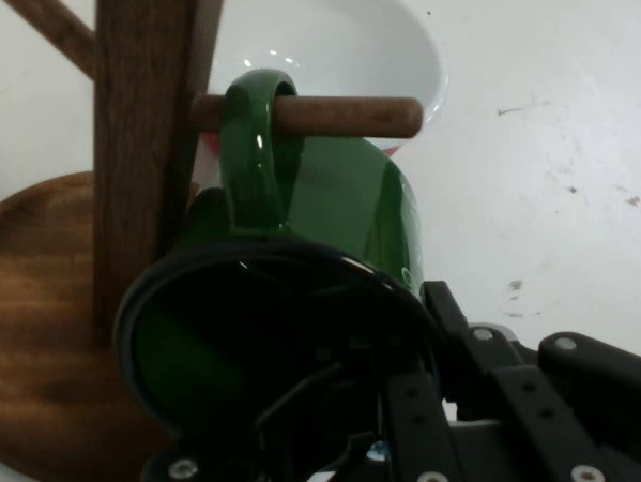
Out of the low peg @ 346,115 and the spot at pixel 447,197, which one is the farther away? spot at pixel 447,197
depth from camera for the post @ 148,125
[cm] 15.0
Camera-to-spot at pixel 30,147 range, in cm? 31.6
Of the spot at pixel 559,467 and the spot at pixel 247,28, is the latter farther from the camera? yes
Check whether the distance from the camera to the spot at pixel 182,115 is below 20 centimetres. yes
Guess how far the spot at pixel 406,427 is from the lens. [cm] 10.9
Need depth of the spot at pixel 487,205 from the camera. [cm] 39.8
